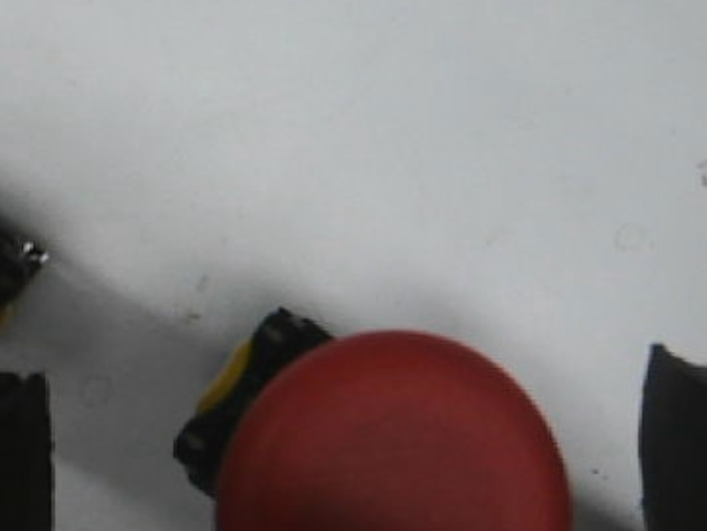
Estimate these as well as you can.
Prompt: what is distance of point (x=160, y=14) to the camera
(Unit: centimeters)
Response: roughly 17.8 cm

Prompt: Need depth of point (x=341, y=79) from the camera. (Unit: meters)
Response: roughly 0.184 m

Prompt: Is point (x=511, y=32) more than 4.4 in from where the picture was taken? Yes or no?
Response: yes

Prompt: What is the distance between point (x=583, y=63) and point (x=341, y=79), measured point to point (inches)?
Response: roughly 2.0 in

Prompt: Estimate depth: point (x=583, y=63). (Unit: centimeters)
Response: roughly 19.4 cm

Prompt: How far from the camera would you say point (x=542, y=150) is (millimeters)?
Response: roughly 191 mm

